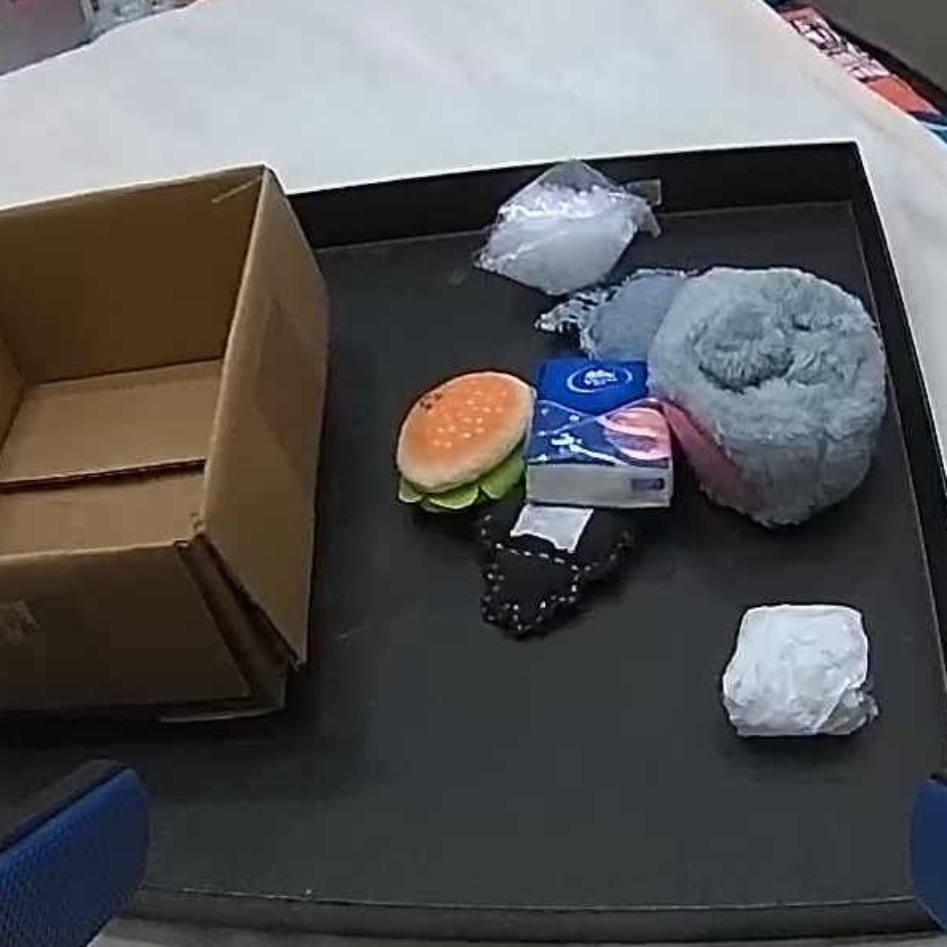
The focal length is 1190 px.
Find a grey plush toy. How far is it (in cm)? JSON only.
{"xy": [772, 380], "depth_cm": 37.8}
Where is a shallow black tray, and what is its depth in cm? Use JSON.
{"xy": [444, 775], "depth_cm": 35.9}
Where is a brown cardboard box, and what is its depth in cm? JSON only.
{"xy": [62, 502], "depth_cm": 44.7}
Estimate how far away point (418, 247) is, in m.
0.53
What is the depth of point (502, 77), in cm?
63.4
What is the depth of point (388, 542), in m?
0.42
